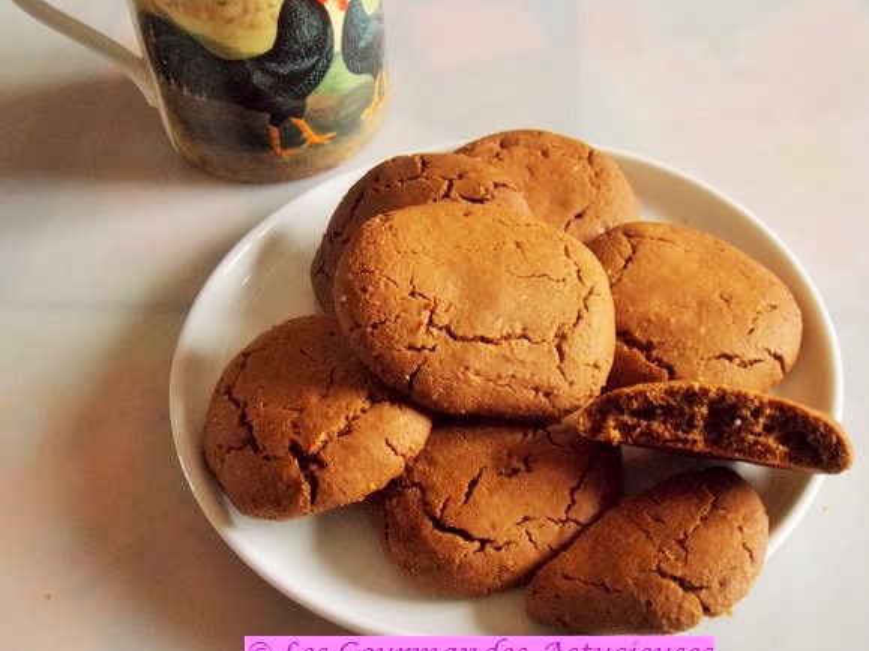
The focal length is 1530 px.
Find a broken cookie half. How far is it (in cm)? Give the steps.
Position in the image: (718, 425)
Endpoints: (583, 410), (850, 443)
Size in pixels = √((850 − 583)² + (443 − 410)²) = 269 px
Real size ≈ 6.8 cm
Depth = focal length × real size / size in pixels = 1530 × 6.8 / 269 = 38.7 cm
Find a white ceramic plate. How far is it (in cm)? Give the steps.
Position in the image: (345, 537)
Endpoints: (183, 461), (836, 344)
Size in pixels = √((836 − 183)² + (461 − 344)²) = 663 px
Real size ≈ 18.6 cm
Depth = focal length × real size / size in pixels = 1530 × 18.6 / 663 = 42.9 cm
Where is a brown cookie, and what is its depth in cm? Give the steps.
Position in the image: (476, 311)
Endpoints: (338, 269), (611, 353)
Size in pixels = √((611 − 338)² + (353 − 269)²) = 286 px
Real size ≈ 7.5 cm
Depth = focal length × real size / size in pixels = 1530 × 7.5 / 286 = 40.1 cm
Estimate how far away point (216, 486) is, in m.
0.41
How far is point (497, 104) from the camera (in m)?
0.56
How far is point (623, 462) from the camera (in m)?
0.42
